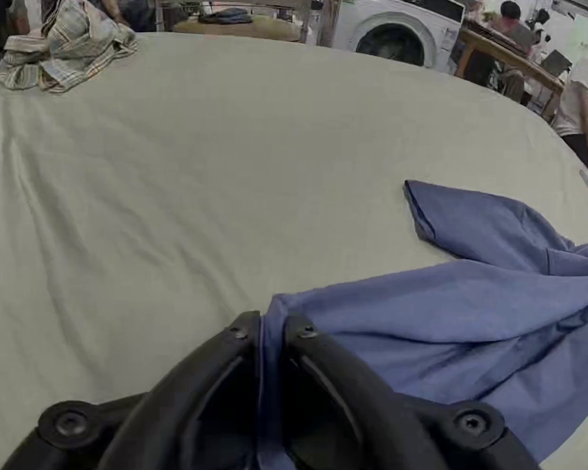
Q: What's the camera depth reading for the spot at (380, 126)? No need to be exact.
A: 16 inches.
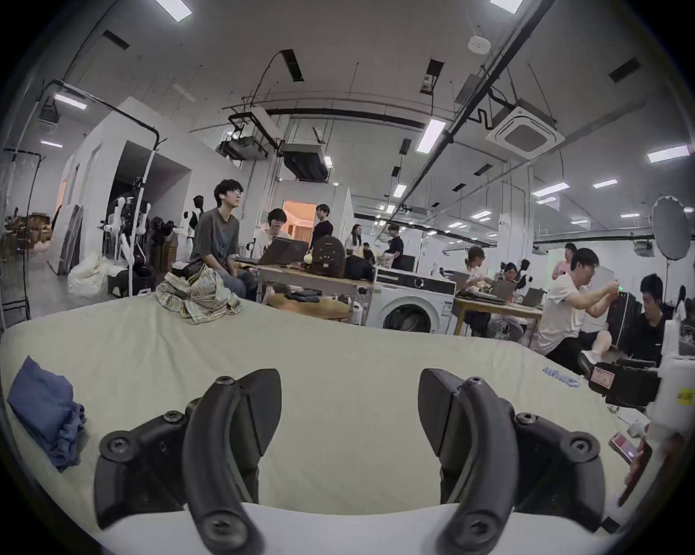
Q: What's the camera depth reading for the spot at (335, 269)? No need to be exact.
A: 53 inches.
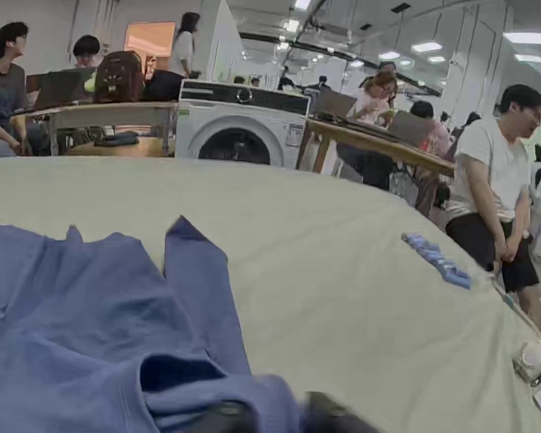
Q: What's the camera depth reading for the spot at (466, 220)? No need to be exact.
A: 40 inches.
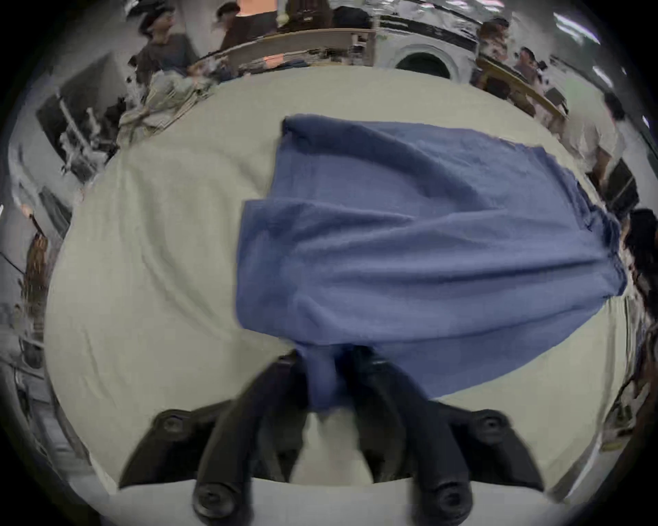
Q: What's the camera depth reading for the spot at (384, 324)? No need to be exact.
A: 5 inches.
